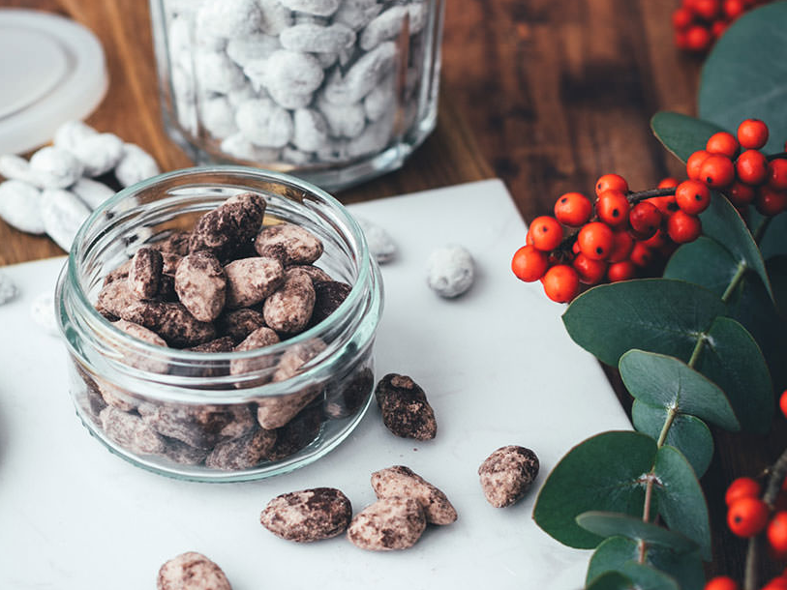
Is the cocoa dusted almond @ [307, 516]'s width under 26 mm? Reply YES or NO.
YES.
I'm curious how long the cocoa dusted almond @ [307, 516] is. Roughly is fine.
My estimate is 23 mm.
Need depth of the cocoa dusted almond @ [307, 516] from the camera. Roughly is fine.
Around 495 mm.
